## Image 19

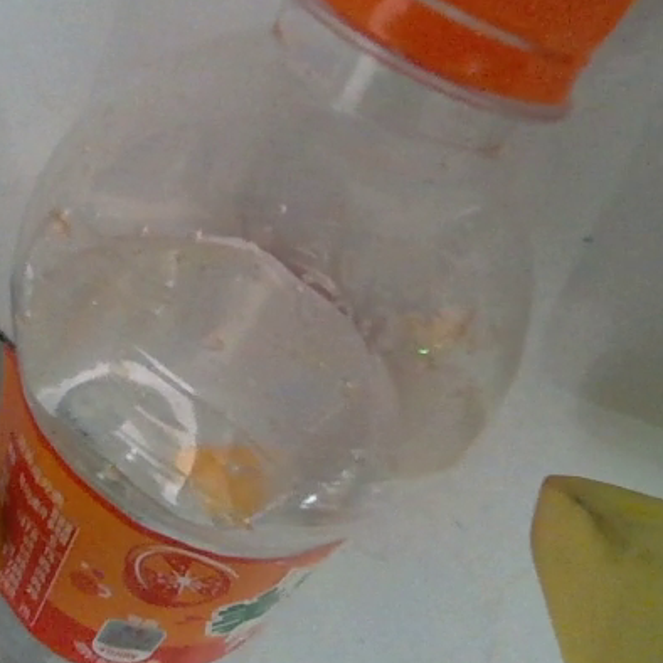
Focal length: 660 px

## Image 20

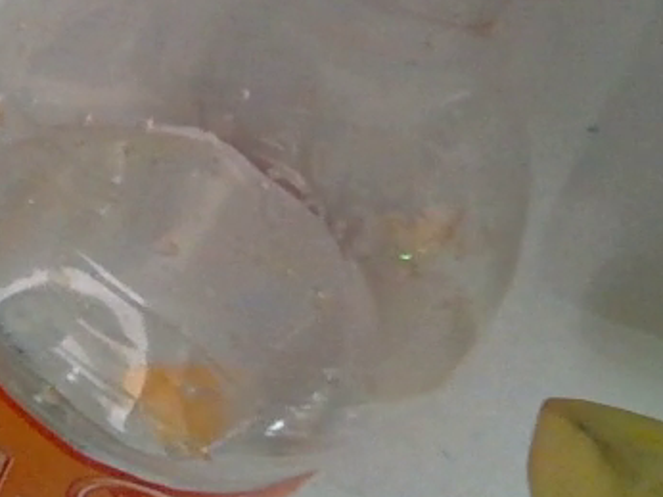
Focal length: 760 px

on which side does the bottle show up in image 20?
left
